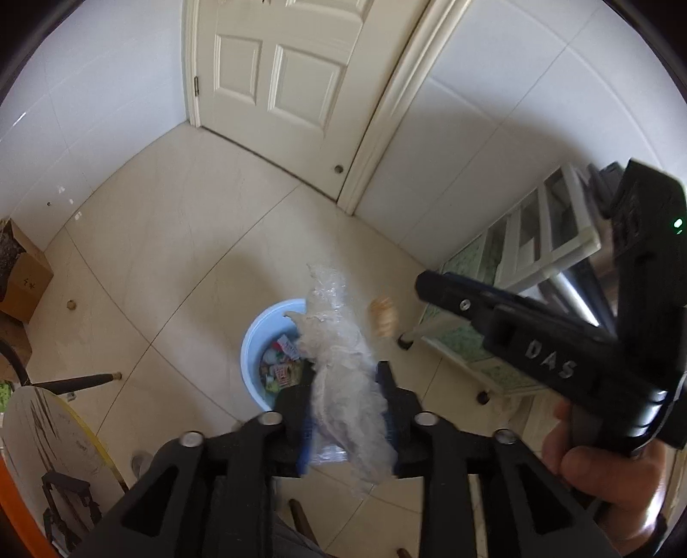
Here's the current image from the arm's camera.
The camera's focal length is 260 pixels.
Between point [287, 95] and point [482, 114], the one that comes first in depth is point [482, 114].
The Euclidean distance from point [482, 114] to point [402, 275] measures 61.7 centimetres.
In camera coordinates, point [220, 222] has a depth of 82.2 centimetres.
